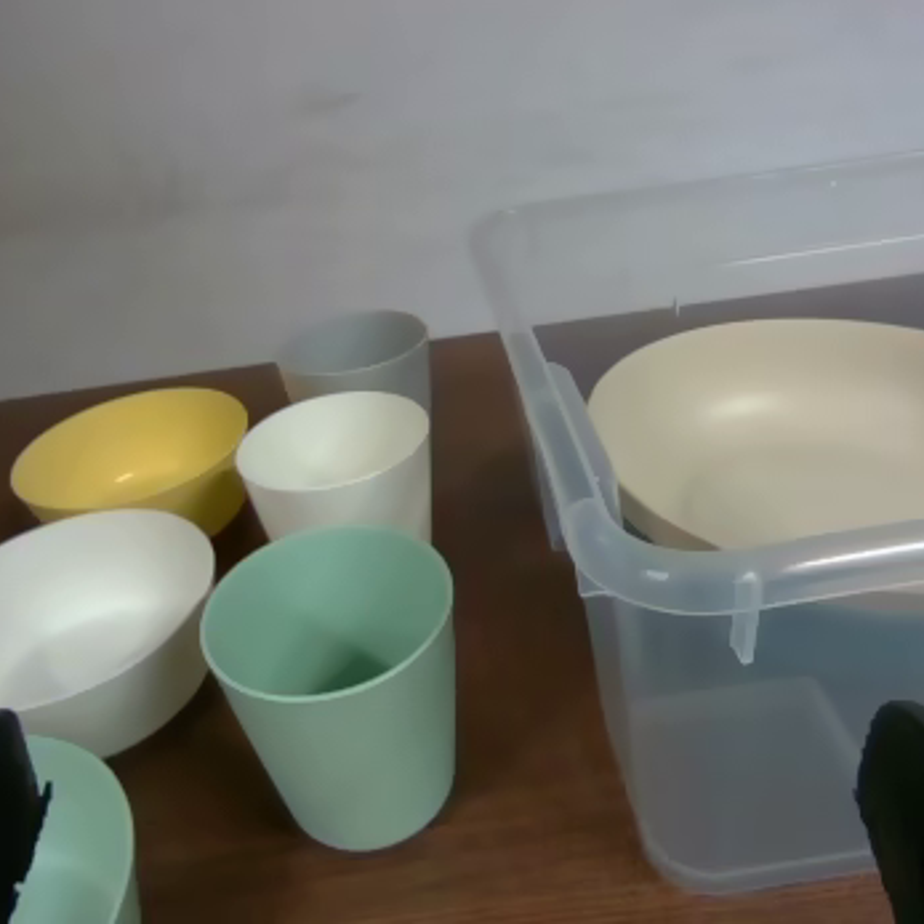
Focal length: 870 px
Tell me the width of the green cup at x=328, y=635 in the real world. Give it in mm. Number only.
63
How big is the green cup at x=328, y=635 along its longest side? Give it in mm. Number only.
97
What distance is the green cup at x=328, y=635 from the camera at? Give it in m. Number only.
0.297
